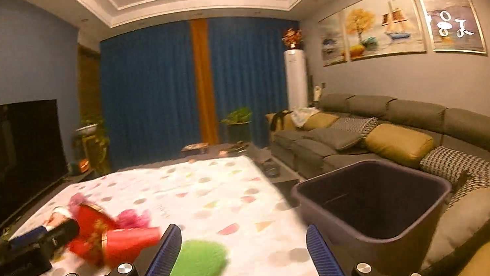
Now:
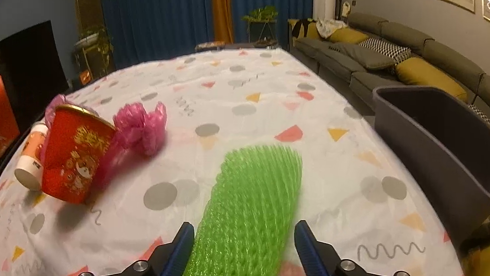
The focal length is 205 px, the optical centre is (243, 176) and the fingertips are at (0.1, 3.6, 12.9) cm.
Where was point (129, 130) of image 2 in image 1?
[126, 226]
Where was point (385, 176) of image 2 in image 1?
[293, 248]
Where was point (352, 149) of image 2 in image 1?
[271, 235]
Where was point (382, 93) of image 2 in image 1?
[301, 188]
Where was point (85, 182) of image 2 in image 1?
[99, 252]
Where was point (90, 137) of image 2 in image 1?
[103, 227]
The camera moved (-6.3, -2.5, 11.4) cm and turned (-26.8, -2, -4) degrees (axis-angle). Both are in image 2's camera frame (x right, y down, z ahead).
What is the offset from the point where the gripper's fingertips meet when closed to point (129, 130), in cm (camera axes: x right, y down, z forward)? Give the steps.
Same point in image 1: (126, 226)
Lens distortion: too large to triangulate
Estimated depth ~ 17.4 cm
Right of the camera ~ -11.1 cm
Down from the camera ~ -4.5 cm
Offset = (right, down, depth) - fingertips = (-11.1, -4.5, 17.4) - (0.1, 3.6, 12.9) = (-11.2, -8.1, 4.5) cm
Between the fingers? no
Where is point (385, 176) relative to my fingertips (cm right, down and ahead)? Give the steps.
Same point in image 1: (293, 248)
Lens distortion: too large to triangulate
Estimated depth ~ 16.7 cm
Right of the camera ~ 14.1 cm
Down from the camera ~ -0.1 cm
Offset = (right, down, depth) - fingertips = (14.1, -0.1, 16.7) - (0.1, 3.6, 12.9) = (14.0, -3.7, 3.8) cm
Between the fingers? no
